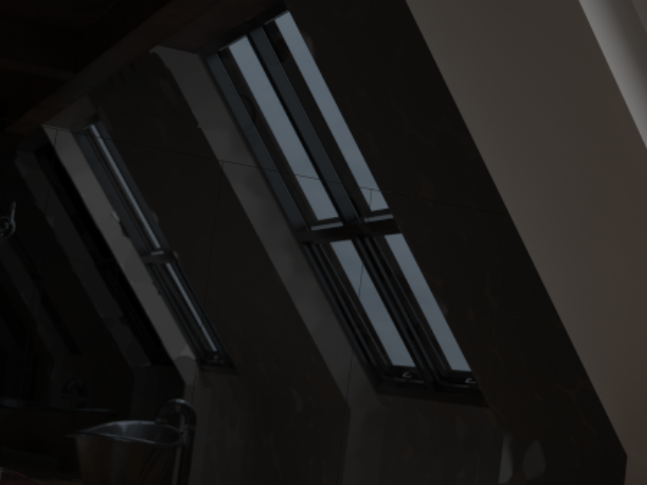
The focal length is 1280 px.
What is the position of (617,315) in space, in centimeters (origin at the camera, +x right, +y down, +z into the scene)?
(123, 31, 531)

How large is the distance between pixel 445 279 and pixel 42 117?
1819 mm

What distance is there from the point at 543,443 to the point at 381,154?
149 cm

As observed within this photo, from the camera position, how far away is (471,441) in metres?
5.50

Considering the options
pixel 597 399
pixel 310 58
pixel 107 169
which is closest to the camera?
pixel 107 169

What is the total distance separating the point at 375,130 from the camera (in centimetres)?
539

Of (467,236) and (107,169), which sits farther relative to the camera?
(467,236)

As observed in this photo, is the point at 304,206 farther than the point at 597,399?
No

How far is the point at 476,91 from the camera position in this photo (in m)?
5.37

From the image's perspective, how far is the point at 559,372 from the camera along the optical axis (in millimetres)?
5696

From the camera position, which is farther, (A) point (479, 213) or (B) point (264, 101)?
(A) point (479, 213)

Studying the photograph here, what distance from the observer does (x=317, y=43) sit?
209 inches

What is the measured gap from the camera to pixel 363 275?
17.5ft

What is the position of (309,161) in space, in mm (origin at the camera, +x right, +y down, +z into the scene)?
(-58, -331, 5266)

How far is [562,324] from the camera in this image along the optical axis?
5.72 m

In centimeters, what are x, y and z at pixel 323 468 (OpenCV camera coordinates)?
(0, 93, 522)

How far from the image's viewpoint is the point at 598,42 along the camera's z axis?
4540 millimetres

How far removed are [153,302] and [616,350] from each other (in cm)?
199

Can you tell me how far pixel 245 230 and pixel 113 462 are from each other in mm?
1046

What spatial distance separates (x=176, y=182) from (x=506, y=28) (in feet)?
4.66

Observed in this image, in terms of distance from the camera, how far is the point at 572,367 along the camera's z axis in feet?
18.8

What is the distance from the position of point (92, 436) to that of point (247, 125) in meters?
1.37

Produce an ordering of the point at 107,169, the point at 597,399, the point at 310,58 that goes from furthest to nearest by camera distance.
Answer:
the point at 597,399
the point at 310,58
the point at 107,169
